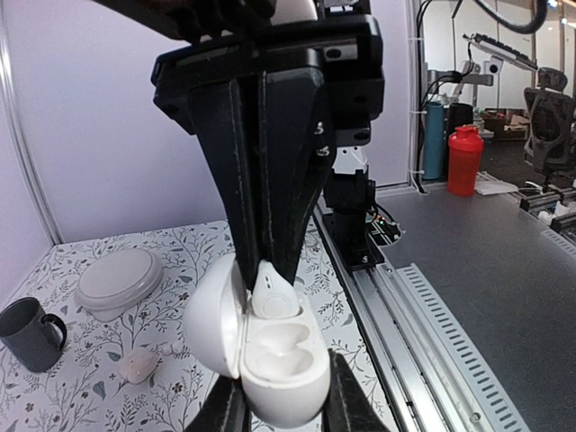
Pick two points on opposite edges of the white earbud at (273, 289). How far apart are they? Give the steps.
Real size ≈ 1.4 cm
Edge pixels: (254, 289), (294, 289)
Size in the image = 294 - 254 = 40 px
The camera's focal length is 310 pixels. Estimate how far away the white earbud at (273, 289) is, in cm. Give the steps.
Depth = focal length × real size / size in the image = 310 × 1.4 / 40 = 10.8 cm
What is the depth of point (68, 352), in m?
0.361
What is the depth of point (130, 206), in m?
0.718
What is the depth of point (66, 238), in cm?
73.7
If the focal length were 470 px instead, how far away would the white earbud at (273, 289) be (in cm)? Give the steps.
Depth = focal length × real size / size in the image = 470 × 1.4 / 40 = 16.4 cm
